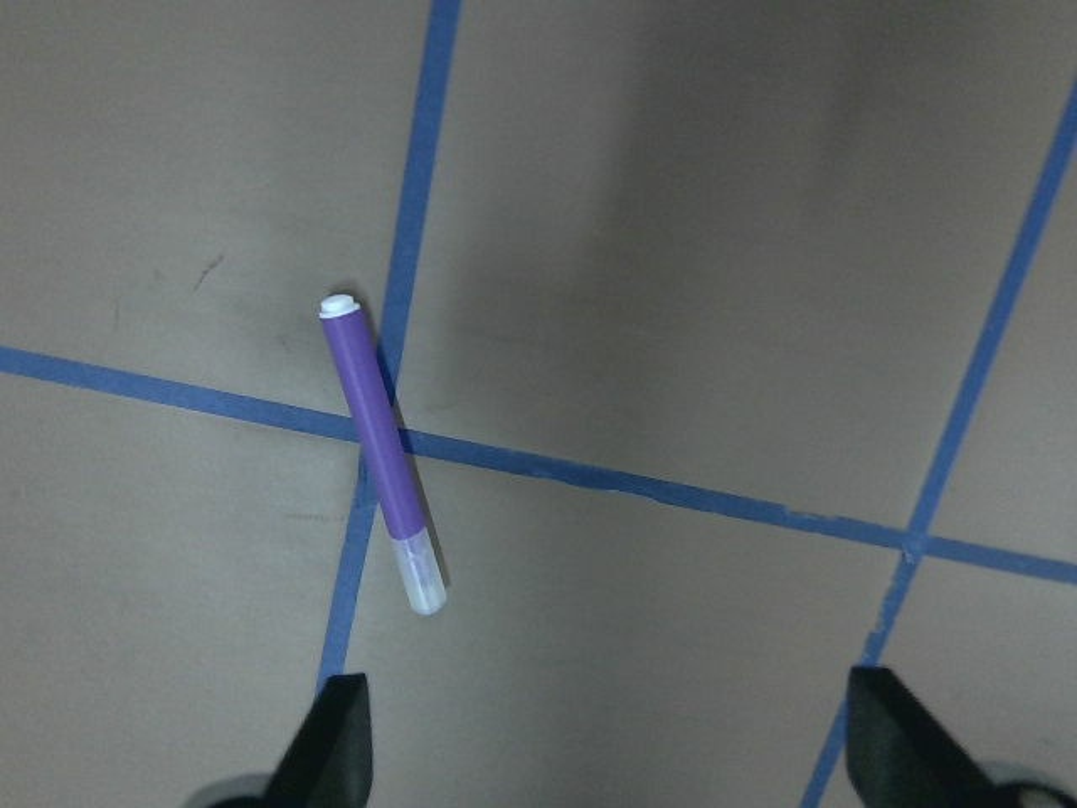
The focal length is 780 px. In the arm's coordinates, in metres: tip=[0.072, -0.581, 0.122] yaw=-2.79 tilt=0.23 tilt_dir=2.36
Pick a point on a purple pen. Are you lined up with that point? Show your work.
Purple pen: at (345, 329)
Spot straight below the gripper: (535, 422)
Gap right in the image ~ -0.069 m
Gap up in the image ~ 0.044 m
Image right, in the arm's axes = (cos(yaw), sin(yaw)) = (cos(-2.79), sin(-2.79)) = (-0.939, -0.344)
Image up, in the arm's axes = (-sin(yaw), cos(yaw)) = (0.344, -0.939)
Move = gap right * image right + gap up * image up = -0.069 * (-0.939, -0.344) + 0.044 * (0.344, -0.939) = (0.080, -0.018) m
New position = tip + move = (0.072, -0.581) + (0.080, -0.018) = (0.152, -0.599) m
Distance to move = sqrt(0.080**2 + (-0.018)**2) = 0.082 m
Lined up (within 0.02 m)? 0.082 >= 0.02, so no
